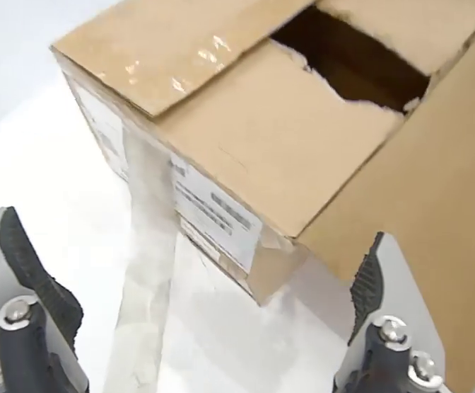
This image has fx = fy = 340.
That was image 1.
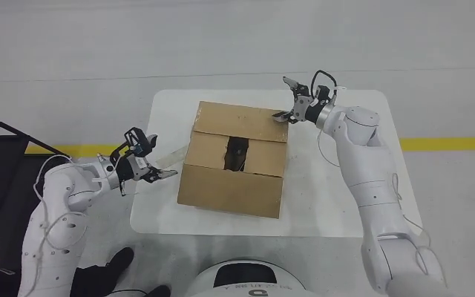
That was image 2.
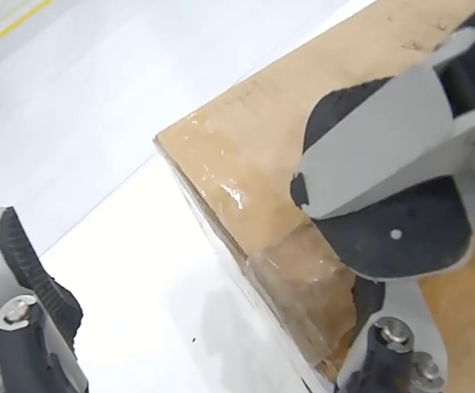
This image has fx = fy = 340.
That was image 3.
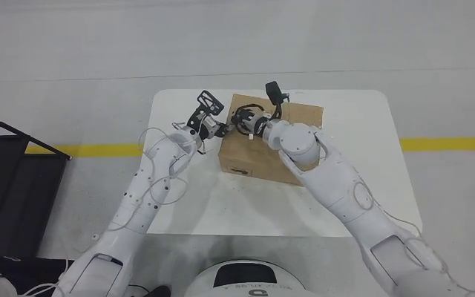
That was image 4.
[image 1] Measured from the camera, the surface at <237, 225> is 22.2 cm away.
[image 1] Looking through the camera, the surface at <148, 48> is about 24.8 cm away.
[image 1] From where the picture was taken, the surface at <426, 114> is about 22.4 cm away.
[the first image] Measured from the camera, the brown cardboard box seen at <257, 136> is 21.8 cm away.
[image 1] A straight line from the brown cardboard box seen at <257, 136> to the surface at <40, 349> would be 17.6 cm long.
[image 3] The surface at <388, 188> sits 8.6 cm from the camera.
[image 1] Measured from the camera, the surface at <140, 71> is 23.5 cm away.
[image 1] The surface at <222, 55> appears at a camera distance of 24.7 cm.
